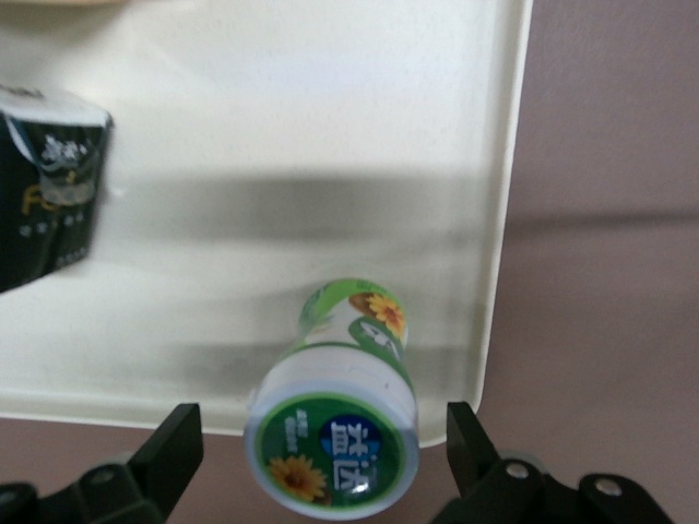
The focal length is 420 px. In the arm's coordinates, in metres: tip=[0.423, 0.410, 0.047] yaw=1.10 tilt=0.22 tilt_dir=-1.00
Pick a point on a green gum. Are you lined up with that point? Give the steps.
Green gum: pixel (333, 427)
Where the gripper would land: (327, 407)
Gap right in the picture ≈ 0.008 m
Gap up in the picture ≈ 0.015 m, ignoring height (the point only appears below the landing spot because of the viewpoint)
Picture right, in the arm's axes = (cos(yaw), sin(yaw)) = (cos(1.10), sin(1.10)) = (0.454, 0.891)
Picture up, in the arm's axes = (-sin(yaw), cos(yaw)) = (-0.891, 0.454)
Move = gap right · picture right + gap up · picture up = 0.008 · (0.454, 0.891) + 0.015 · (-0.891, 0.454) = (-0.010, 0.014) m
Goal = tip + move = (0.423, 0.410) + (-0.010, 0.014) = (0.413, 0.424) m
Distance to move = √((-0.010)² + 0.014²) = 0.017 m
Lined up (within 0.02 m)? 0.017 < 0.02, so yes
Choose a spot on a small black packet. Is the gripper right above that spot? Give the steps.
Small black packet: pixel (48, 186)
Where the gripper would land: (327, 407)
Gap right in the picture ≈ -0.105 m
Gap up in the picture ≈ 0.079 m
Picture right, in the arm's axes = (cos(yaw), sin(yaw)) = (cos(1.10), sin(1.10)) = (0.454, 0.891)
Picture up, in the arm's axes = (-sin(yaw), cos(yaw)) = (-0.891, 0.454)
Move = gap right · picture right + gap up · picture up = -0.105 · (0.454, 0.891) + 0.079 · (-0.891, 0.454) = (-0.118, -0.058) m
Goal = tip + move = (0.423, 0.410) + (-0.118, -0.058) = (0.305, 0.352) m
Distance to move = √((-0.118)² + (-0.058)²) = 0.131 m
Lined up (within 0.02 m)? 0.131 ≥ 0.02, so no
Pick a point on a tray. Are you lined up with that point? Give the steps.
Tray: pixel (273, 131)
Where the gripper would land: (327, 407)
Gap right in the picture ≈ -0.029 m
Gap up in the picture ≈ 0.096 m
Picture right, in the arm's axes = (cos(yaw), sin(yaw)) = (cos(1.10), sin(1.10)) = (0.454, 0.891)
Picture up, in the arm's axes = (-sin(yaw), cos(yaw)) = (-0.891, 0.454)
Move = gap right · picture right + gap up · picture up = -0.029 · (0.454, 0.891) + 0.096 · (-0.891, 0.454) = (-0.099, 0.018) m
Goal = tip + move = (0.423, 0.410) + (-0.099, 0.018) = (0.324, 0.428) m
Distance to move = √((-0.099)² + 0.018²) = 0.101 m
Lined up (within 0.02 m)? 0.101 ≥ 0.02, so no
